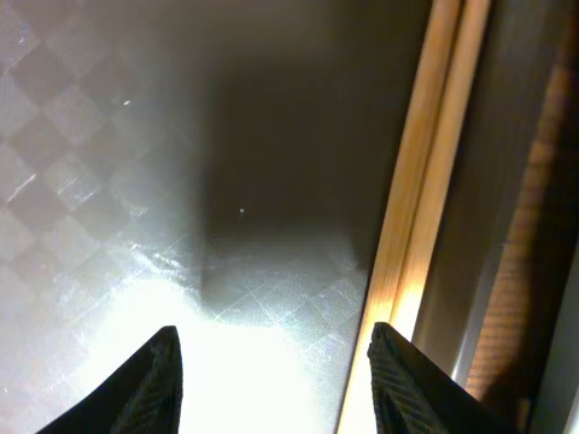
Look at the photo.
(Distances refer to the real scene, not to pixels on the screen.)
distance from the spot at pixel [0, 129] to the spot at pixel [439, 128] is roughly 0.117 m
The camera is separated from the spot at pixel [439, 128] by 0.105 m.
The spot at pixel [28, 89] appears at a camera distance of 0.099 m.
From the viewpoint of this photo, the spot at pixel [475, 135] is 0.104 m away.
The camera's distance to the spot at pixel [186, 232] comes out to 0.110 m.
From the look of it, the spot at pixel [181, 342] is 0.117 m from the camera.
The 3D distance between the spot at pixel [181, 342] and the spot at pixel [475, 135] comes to 0.102 m.
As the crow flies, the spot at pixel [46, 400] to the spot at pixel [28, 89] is 0.092 m.
